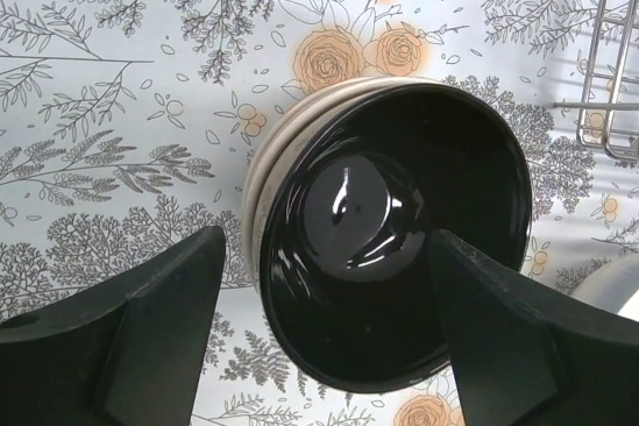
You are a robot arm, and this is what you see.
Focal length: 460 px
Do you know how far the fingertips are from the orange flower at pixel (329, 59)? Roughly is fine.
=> about 13 cm
